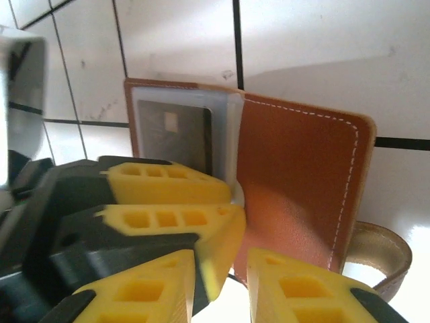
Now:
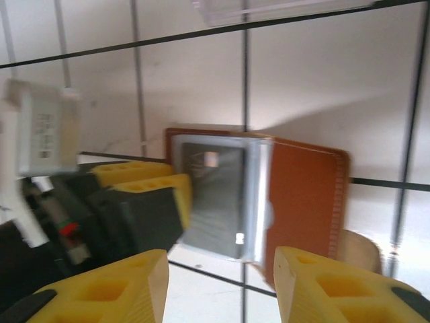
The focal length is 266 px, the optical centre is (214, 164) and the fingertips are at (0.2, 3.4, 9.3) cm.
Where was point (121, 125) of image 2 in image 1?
[109, 86]
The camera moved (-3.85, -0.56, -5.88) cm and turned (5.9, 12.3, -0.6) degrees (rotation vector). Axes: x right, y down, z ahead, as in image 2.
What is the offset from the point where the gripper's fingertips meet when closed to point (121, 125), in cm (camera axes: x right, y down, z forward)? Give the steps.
In image 1: (109, 86)
Lens distortion: small
Corrected for the turn = (109, 86) rotated by (-5.9, -12.3, 0.6) degrees = (40, 106)
Disparity in x = 40 - 121 = -81 px
Pixels from centre = 40 - 214 = -174 px
Depth = (focal length * move right - pixels from centre * move ahead) / disparity = (266 * (-3.85) - (-174) * (-5.88)) / (-81) = (-1024.1 - 1023.12) / (-81) = -2047.22 / (-81) = 25.3 cm
Right of the camera = (x - centre x) * depth / focal length = (121 - 214) * 25.3 / 266 = -8.8 cm
Down from the camera = (y - centre y) * depth / focal length = (125 - 164) * 25.3 / 266 = -3.7 cm
From the fingertips = (right, down, depth) - fingertips = (-8.8, -3.7, 25.3) - (0.2, 3.4, 9.3) = (-9.0, -7.1, 16.0) cm
Would closing now pinch that exact spot? no
